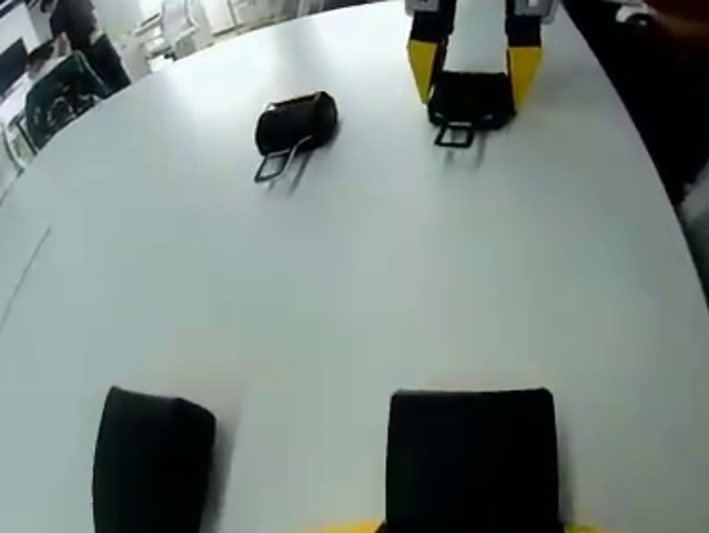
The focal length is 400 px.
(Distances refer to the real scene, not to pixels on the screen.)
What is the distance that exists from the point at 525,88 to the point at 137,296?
0.882 feet

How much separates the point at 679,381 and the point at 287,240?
0.192m

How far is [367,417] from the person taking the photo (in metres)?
0.139

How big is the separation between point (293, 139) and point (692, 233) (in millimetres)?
247

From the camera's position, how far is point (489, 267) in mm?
166

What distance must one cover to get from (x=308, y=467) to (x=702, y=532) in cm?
14.7

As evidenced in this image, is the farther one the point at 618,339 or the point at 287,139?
the point at 287,139

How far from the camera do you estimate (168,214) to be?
26.2 centimetres

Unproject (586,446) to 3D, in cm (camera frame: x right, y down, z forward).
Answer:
(7.7, 6.1, 11.0)

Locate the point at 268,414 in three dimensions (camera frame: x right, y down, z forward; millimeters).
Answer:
(-36, 56, 151)

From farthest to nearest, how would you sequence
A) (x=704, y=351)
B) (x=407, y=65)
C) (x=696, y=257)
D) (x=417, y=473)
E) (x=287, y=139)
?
1. (x=407, y=65)
2. (x=287, y=139)
3. (x=696, y=257)
4. (x=704, y=351)
5. (x=417, y=473)

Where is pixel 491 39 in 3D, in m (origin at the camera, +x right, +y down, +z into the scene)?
(0.114, -0.228, 0.334)

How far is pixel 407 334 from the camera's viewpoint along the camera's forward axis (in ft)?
0.512

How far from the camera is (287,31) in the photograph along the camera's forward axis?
488mm

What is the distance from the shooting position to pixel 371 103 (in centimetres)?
28.1

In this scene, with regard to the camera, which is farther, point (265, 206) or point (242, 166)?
point (242, 166)

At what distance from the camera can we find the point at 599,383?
0.122 m

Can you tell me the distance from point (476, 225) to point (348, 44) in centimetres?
30.5

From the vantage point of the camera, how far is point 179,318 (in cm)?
19.7

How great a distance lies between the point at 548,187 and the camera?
0.188 m

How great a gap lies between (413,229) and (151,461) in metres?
0.152

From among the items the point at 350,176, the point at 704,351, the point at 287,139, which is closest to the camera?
the point at 704,351

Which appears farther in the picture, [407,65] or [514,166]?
[407,65]
